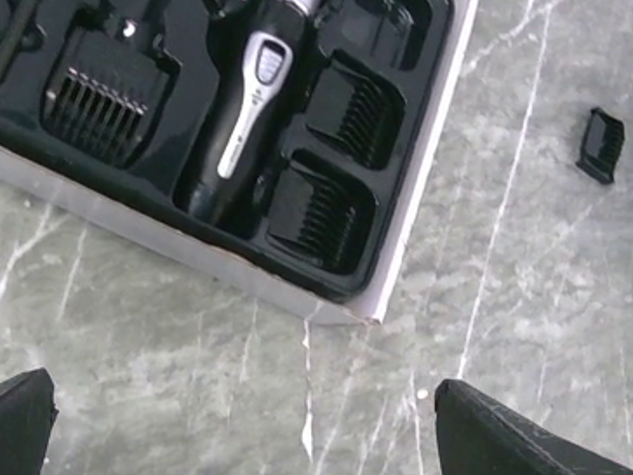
Prompt: Making a two-panel strip of the clipper seen at 246,113 and the thin brush seen at 19,18 arranged as they are in the photo, which panel goes on the right, the thin brush seen at 19,18 or the clipper seen at 246,113?
Response: The clipper

Prompt: Should I advise someone starting from the clipper seen at 246,113 to search to the right in the image for the thin brush seen at 19,18?
Response: No

Prompt: If the photo were read like a map with north at the top, which of the thin brush seen at 19,18 or the clipper seen at 246,113 would be further north?
Response: The thin brush

Prompt: Using screen coordinates where y increases downward, is the dy needed to move a cursor from the clipper seen at 246,113 to the thin brush seen at 19,18 negative or positive?
Response: Negative

